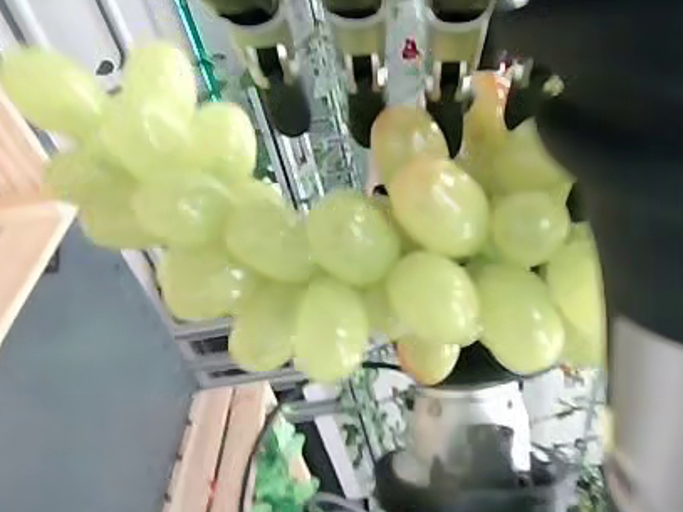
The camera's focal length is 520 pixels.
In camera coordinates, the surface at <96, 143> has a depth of 6.6 in.
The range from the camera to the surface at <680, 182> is 2.4 in.
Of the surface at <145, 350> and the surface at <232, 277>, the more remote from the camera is the surface at <145, 350>.
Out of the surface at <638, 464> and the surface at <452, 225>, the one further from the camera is the surface at <452, 225>.
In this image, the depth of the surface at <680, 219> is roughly 2.6 in.
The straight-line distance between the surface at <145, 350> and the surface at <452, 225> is 31.5 in.
